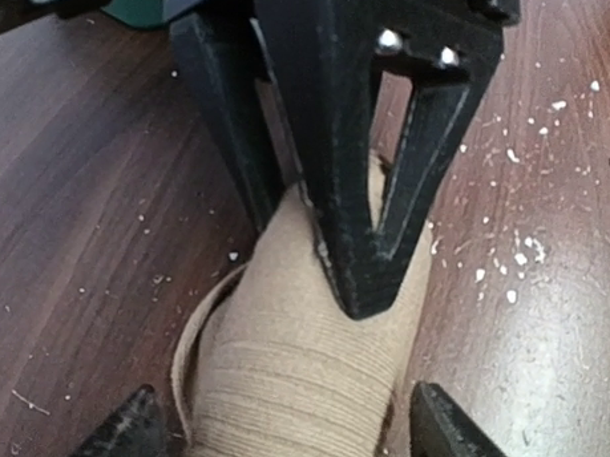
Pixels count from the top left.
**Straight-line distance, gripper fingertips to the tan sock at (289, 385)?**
12 millimeters in a straight line.

